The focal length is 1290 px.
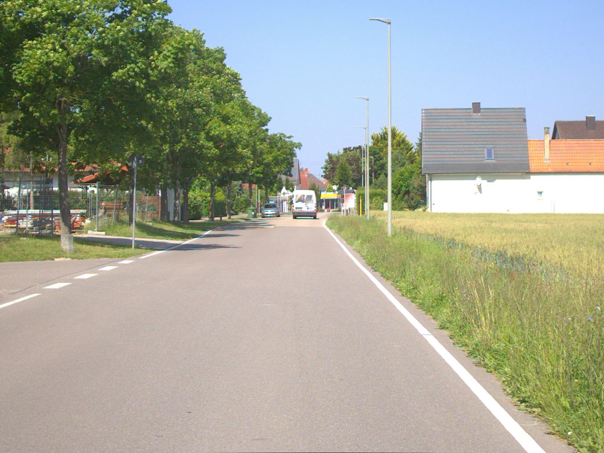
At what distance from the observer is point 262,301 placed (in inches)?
758

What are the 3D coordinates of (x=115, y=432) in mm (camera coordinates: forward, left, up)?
(8485, 1220, -1337)

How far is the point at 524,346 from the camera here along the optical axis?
441 inches

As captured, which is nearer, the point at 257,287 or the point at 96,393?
the point at 96,393

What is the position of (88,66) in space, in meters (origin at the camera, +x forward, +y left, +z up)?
(40.02, 6.61, 4.90)

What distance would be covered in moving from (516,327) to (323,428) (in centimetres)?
360

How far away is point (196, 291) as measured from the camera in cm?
2165

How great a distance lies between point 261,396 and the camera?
10.1 m

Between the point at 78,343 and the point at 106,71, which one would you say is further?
the point at 106,71

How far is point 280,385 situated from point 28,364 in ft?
8.79

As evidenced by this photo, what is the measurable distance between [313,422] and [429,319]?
7975mm

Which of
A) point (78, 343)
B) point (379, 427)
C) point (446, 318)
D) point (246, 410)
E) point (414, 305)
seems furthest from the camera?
point (414, 305)

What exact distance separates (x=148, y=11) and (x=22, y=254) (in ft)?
26.3

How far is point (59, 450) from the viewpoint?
7869 mm

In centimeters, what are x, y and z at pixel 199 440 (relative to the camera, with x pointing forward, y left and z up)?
(821, 65, -134)

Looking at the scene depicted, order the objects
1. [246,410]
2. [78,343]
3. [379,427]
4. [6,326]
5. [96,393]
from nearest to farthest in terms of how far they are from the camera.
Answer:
[379,427] → [246,410] → [96,393] → [78,343] → [6,326]

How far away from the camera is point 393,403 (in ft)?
31.9

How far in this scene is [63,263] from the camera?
1177 inches

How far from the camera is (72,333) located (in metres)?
14.7

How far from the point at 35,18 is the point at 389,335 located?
23.6 meters

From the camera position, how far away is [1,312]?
1741 cm

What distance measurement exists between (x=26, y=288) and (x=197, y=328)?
25.3ft
